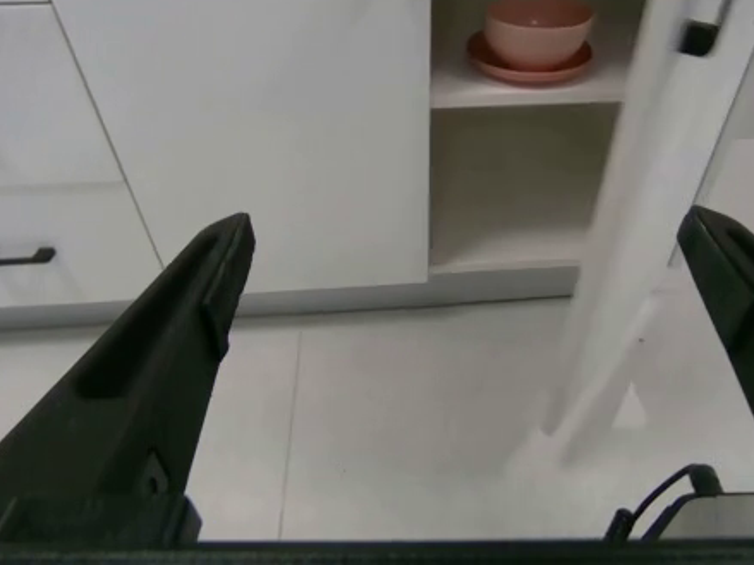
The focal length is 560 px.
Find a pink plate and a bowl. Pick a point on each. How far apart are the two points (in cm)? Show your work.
Pink plate: at (488, 64), depth ≈ 72.4 cm
Bowl: at (541, 33), depth ≈ 67.5 cm
Gap across the image ≈ 6.3 cm
Depth gap = 72.4 − 67.5 = 4.9 cm
Straight-line distance = √(gap across the image² + depth gap²) = √(6.3² + 4.9²) = 8.0 cm
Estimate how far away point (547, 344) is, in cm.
91.0
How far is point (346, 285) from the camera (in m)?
0.84
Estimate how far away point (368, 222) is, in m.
0.79
